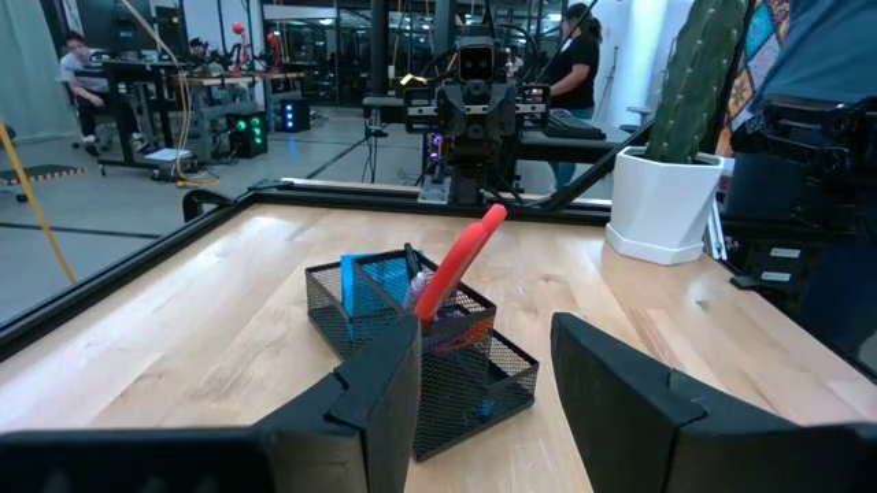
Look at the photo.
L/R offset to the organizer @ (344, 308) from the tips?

For the organizer @ (344, 308): 91 millimetres to the left.

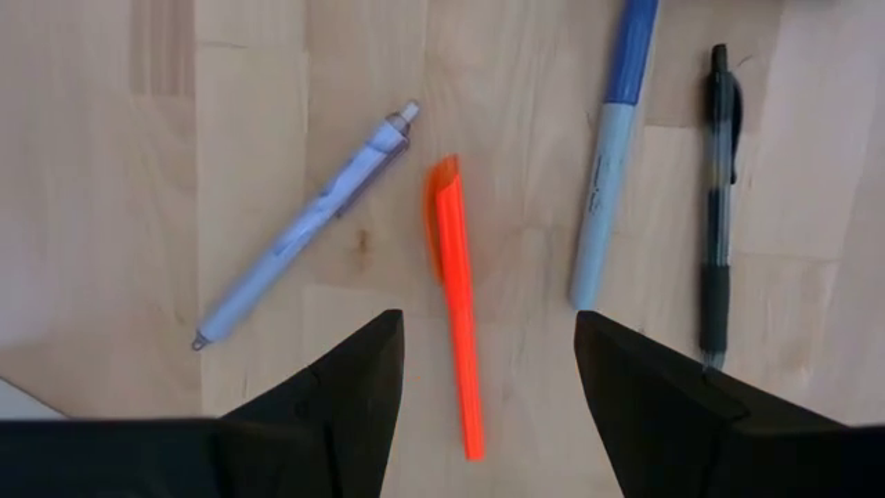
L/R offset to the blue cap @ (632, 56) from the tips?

For the blue cap @ (632, 56): 64 millimetres to the right.

